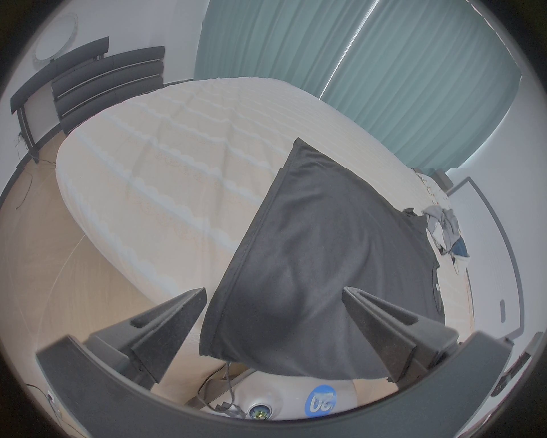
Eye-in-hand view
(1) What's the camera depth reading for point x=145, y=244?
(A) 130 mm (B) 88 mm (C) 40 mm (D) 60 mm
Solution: (A)
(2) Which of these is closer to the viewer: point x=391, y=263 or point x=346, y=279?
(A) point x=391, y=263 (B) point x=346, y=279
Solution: (B)
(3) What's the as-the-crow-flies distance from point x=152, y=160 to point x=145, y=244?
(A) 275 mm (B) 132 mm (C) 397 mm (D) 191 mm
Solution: (B)
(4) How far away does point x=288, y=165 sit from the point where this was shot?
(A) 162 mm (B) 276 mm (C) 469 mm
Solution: (B)
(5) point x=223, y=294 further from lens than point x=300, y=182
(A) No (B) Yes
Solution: (A)
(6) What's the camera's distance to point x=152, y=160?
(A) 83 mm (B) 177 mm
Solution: (B)
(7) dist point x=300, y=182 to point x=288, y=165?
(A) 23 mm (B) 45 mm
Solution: (B)
